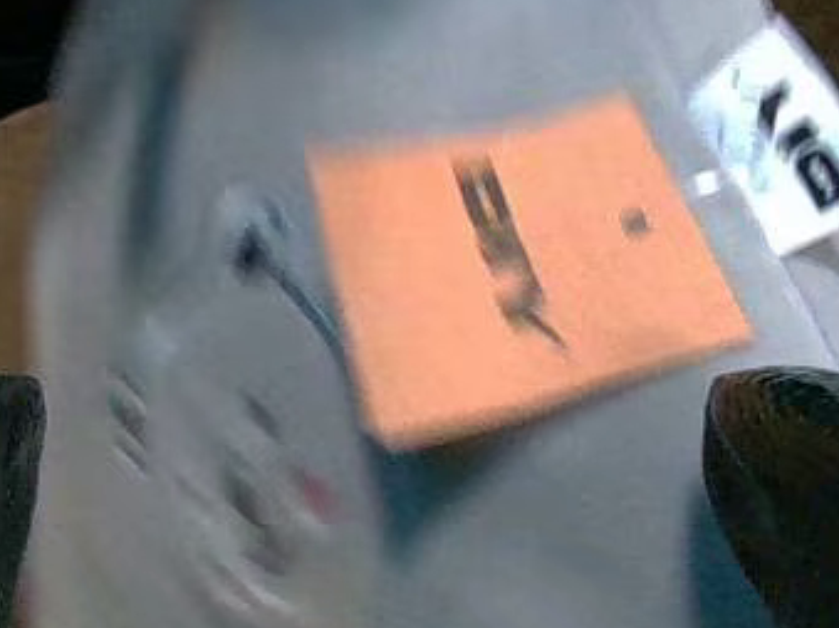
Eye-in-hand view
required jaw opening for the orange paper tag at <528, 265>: 4.8 cm
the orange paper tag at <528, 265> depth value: 13.4 cm
